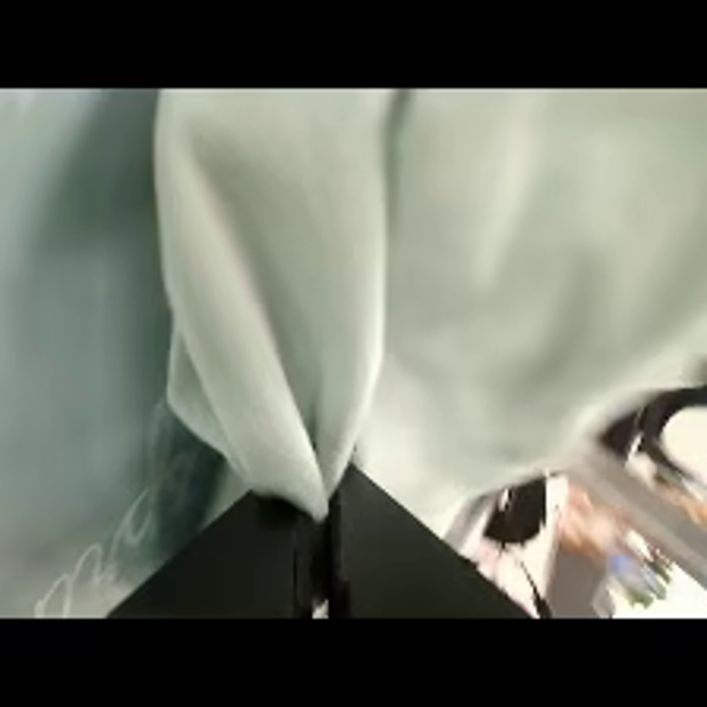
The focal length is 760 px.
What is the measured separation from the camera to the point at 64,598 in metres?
0.209

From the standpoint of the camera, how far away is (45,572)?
19.9 centimetres

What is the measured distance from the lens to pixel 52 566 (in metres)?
0.200

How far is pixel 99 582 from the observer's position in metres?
0.220

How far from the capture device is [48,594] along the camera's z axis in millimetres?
203
